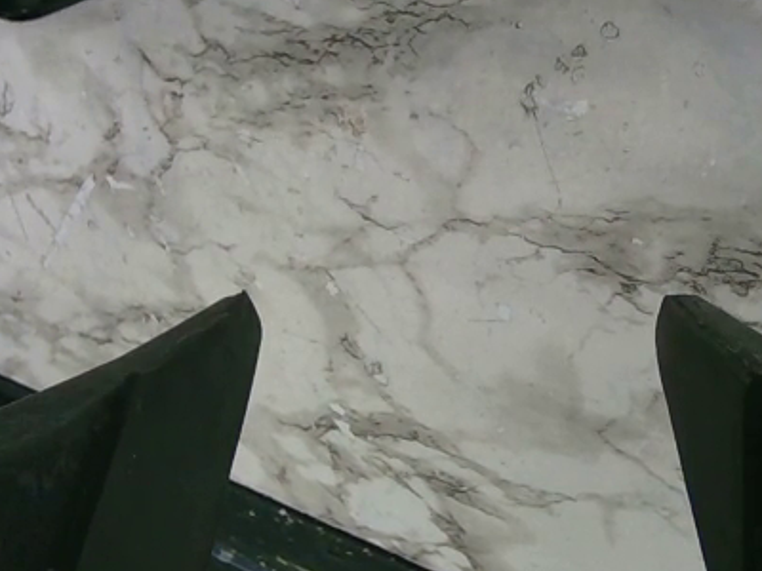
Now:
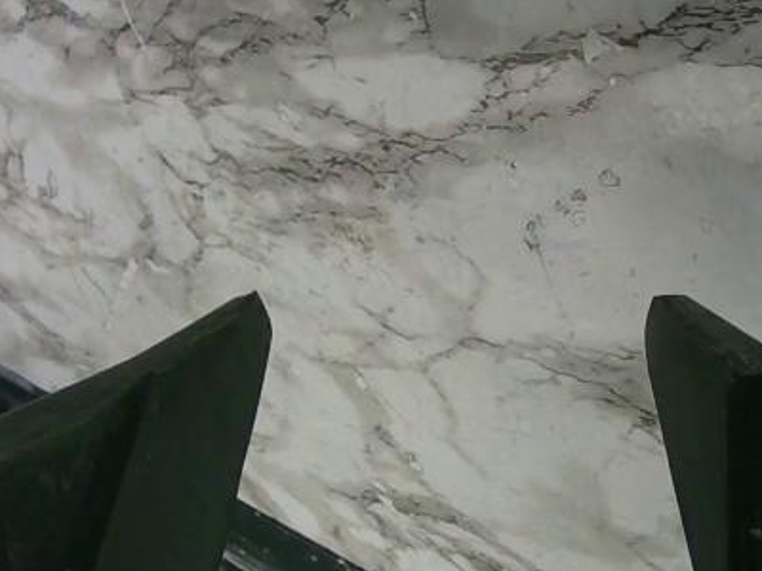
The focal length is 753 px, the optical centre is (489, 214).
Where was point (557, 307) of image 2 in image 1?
[547, 173]
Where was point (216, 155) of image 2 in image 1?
[204, 45]
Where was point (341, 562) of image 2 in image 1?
[283, 512]
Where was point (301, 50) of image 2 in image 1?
out of view
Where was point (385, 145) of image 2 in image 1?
[390, 17]
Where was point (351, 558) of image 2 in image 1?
[295, 504]
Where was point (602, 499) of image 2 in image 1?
[575, 384]
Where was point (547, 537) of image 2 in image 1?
[514, 439]
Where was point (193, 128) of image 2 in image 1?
[183, 18]
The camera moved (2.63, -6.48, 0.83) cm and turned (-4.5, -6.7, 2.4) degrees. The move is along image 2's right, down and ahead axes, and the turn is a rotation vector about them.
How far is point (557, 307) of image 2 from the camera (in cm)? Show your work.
In image 1: (547, 173)
Lens distortion: small
Corrected for the turn = (547, 173) rotated by (4.5, 6.7, -2.4) degrees = (635, 108)
Shift in y = 108 − 307 = -199 px
Pixels from centre = 108 − 214 = -106 px
Depth = (focal length × move down − pixels from centre × move ahead) / shift = (753 × (-6.48) − (-106) × 0.83) / (-199) = (-4879.44 − (-87.98)) / (-199) = -4791.46 / (-199) = 24.1 cm
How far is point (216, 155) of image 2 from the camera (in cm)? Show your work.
In image 1: (204, 45)
Lens distortion: small
Corrected for the turn = (204, 45) rotated by (4.5, 6.7, -2.4) degrees = (288, -1)
Shift in y = -1 − 155 = -156 px
Pixels from centre = -1 − 214 = -215 px
Depth = (focal length × move down − pixels from centre × move ahead) / shift = (753 × (-6.48) − (-215) × 0.83) / (-156) = (-4879.44 − (-178.45)) / (-156) = -4700.99 / (-156) = 30.1 cm
